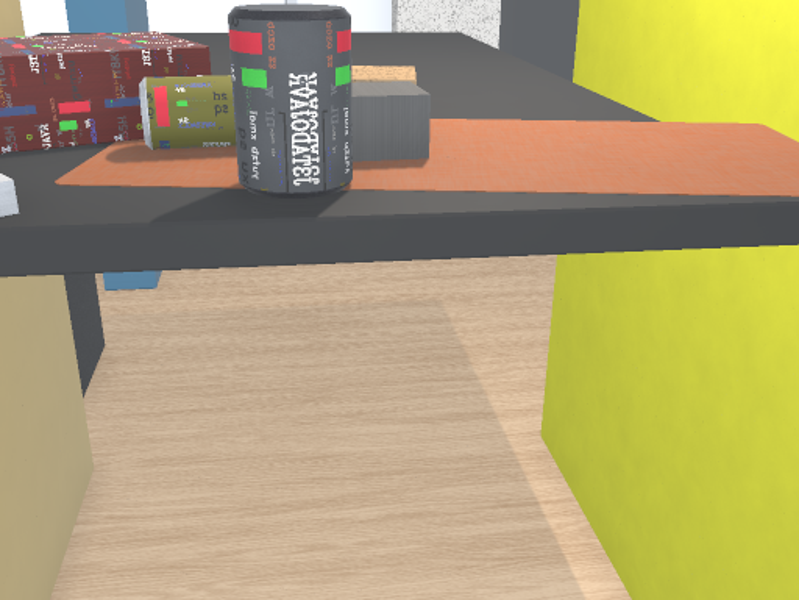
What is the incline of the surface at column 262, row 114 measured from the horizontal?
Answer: 90°
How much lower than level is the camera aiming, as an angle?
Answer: 23°
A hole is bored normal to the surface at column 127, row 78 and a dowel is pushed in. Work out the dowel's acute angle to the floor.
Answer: 0°
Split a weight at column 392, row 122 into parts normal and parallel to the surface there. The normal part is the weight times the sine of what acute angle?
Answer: 0°
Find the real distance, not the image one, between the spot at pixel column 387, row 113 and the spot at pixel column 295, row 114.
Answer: 5 inches
